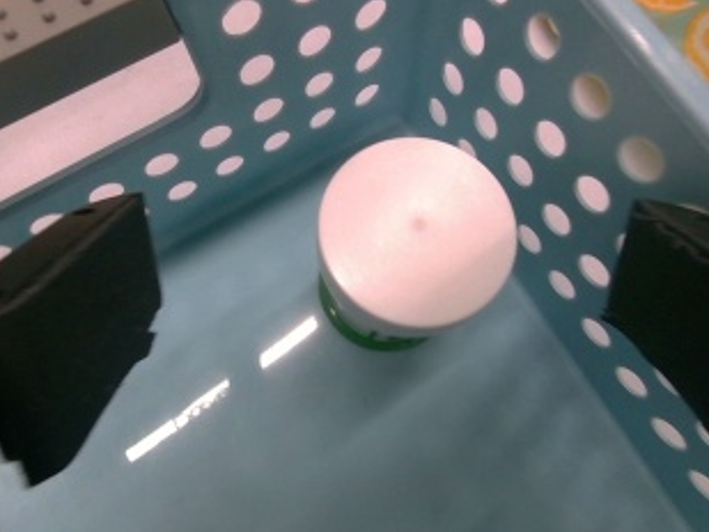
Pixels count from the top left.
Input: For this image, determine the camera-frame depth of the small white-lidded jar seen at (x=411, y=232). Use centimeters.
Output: 10.0cm.
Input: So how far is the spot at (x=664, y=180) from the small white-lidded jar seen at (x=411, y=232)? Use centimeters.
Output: 4.6cm.
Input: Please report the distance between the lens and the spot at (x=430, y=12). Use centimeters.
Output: 12.0cm.
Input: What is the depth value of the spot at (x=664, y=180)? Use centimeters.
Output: 8.9cm.
